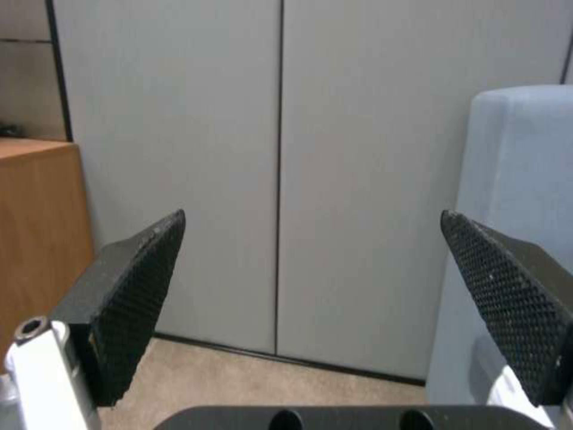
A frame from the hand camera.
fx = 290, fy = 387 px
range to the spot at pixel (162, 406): 72.7 cm
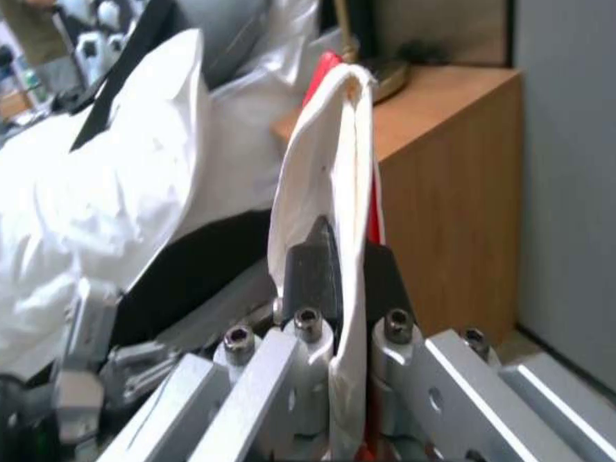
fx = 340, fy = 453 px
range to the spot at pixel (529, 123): 58.1 cm
